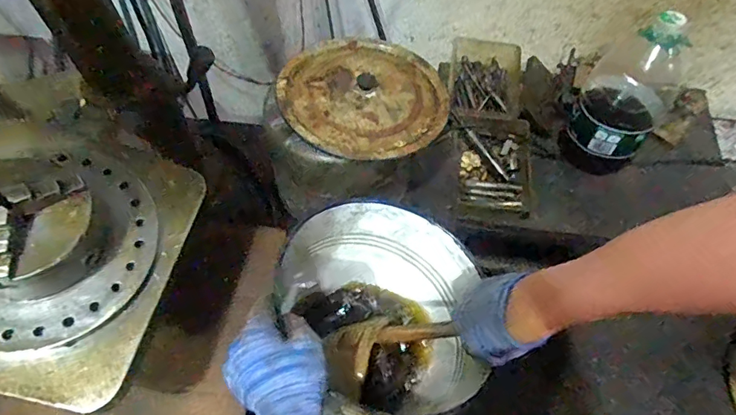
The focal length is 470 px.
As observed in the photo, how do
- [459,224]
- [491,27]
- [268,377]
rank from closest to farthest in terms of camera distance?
[268,377], [459,224], [491,27]

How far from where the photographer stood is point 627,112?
3.552 ft

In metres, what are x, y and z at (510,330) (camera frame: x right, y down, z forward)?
(0.121, 0.104, 0.402)

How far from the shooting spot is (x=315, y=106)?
68.6cm

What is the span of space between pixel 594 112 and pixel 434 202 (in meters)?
0.417

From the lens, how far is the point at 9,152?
499 mm

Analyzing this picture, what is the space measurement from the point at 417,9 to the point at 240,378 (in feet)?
3.936

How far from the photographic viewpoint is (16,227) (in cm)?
41.3

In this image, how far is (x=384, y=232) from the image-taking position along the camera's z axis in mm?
585

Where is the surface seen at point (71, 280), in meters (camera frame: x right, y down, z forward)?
(-0.282, 0.069, 0.451)

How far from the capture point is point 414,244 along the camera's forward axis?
58.7cm

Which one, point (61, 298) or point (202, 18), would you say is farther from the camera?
point (202, 18)

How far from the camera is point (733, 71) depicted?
1.350m

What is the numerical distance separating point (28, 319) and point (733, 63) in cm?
168.2

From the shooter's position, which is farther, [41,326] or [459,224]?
[459,224]

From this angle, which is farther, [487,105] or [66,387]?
[487,105]

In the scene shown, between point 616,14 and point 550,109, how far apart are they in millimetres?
366

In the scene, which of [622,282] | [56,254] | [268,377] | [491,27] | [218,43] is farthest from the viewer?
[491,27]

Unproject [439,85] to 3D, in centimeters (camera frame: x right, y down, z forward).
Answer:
(11.3, -19.4, 75.1)

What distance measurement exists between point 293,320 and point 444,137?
0.766m

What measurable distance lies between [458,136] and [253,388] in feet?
2.795

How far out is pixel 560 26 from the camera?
4.248 feet

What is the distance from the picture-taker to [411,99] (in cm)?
72.3
